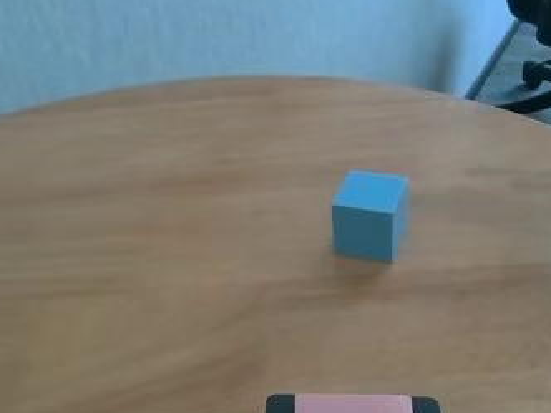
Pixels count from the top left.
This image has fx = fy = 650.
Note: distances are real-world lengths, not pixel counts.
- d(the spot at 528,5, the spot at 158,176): 1.462 meters
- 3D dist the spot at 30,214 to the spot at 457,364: 0.250 meters
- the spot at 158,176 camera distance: 0.394 meters
